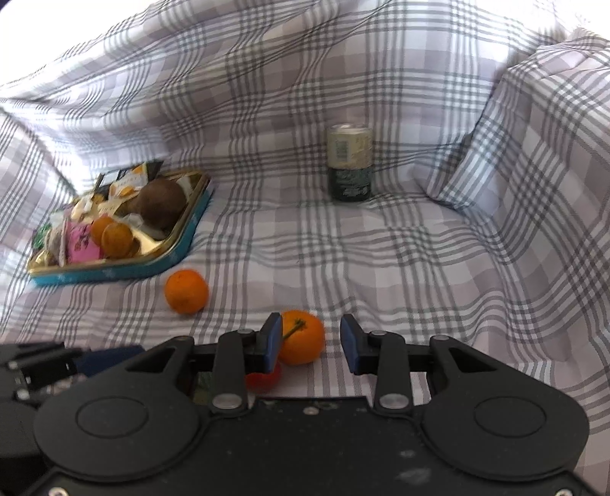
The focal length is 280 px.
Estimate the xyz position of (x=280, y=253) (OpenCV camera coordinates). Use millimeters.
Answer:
(-33, 0, 287)

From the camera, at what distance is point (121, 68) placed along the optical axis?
0.30 m

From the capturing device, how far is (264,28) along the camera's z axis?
10.87 inches

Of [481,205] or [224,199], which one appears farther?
[224,199]

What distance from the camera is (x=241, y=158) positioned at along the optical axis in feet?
1.29

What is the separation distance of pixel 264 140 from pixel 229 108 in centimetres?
7.0

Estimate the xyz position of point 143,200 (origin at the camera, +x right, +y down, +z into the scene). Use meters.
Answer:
(-0.196, -0.061, 0.285)

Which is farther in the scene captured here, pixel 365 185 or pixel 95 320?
pixel 365 185

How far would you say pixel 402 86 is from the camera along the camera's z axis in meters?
0.28

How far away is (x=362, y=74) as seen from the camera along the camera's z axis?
28.5 centimetres

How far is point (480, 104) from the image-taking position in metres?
0.26

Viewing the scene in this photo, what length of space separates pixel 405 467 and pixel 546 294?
24.8 cm

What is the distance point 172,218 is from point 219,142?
15.4 cm

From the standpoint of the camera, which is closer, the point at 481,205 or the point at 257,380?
the point at 257,380

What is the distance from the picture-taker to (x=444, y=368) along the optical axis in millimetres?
68

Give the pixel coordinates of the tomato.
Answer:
[262, 378]

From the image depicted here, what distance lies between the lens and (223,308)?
0.24 meters

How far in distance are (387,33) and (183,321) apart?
36.7 cm
